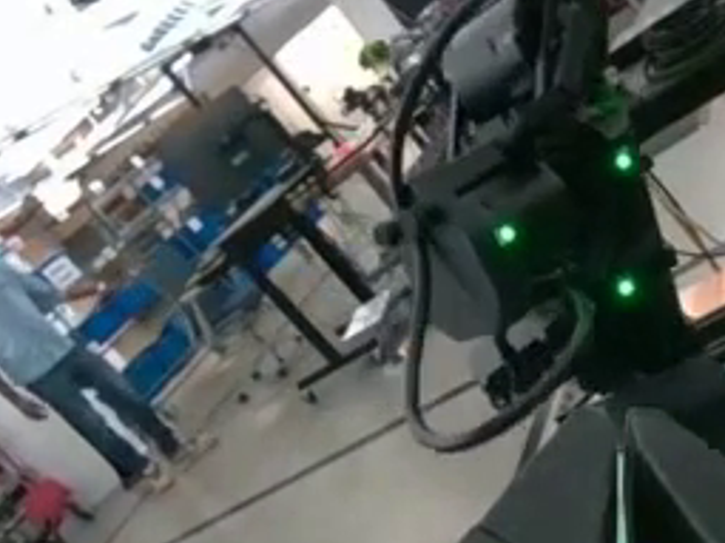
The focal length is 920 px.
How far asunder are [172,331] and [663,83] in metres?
4.967

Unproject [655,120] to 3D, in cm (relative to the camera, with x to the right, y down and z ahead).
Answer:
(35.2, -18.2, 107.0)

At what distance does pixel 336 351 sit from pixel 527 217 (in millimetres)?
4464

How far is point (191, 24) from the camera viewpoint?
18.723ft

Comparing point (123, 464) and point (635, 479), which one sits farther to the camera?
point (123, 464)

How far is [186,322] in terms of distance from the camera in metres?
5.766

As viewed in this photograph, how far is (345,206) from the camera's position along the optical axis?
5313 millimetres

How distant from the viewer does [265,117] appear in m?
4.703

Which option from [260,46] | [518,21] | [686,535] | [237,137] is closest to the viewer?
[686,535]

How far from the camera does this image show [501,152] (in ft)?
1.281

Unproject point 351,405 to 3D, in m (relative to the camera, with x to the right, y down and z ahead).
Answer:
(-0.038, 0.630, 4.417)

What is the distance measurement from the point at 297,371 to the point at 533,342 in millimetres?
4930

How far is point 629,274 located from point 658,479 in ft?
1.157

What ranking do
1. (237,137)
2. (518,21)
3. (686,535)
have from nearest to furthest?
(686,535), (518,21), (237,137)

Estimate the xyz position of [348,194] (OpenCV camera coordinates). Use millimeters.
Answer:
(-60, -438, 5390)

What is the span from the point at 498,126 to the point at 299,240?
4695mm

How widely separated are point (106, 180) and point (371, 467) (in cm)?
297.9

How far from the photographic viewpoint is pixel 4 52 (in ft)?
18.206

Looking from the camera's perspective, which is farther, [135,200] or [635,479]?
[135,200]

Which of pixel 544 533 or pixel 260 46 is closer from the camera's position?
pixel 544 533

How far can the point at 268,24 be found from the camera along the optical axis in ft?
18.568

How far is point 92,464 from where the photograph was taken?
6.081 metres

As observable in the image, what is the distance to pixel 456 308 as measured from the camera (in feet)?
1.344
